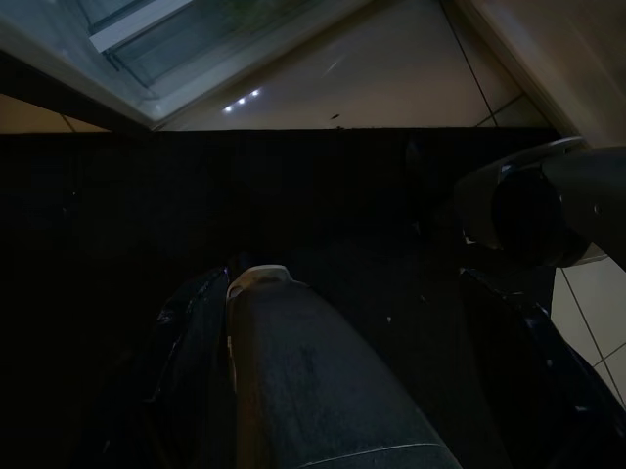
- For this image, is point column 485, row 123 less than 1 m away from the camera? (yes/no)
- Yes.
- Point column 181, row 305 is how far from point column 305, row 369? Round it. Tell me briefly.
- Just about 0.09 m.
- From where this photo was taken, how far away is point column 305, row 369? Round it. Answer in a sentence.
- Point column 305, row 369 sits about 0.16 m away.
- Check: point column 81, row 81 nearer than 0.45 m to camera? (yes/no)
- Yes.
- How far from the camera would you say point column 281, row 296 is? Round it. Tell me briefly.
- Looks like 0.25 m.
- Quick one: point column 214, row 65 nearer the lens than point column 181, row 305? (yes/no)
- No.
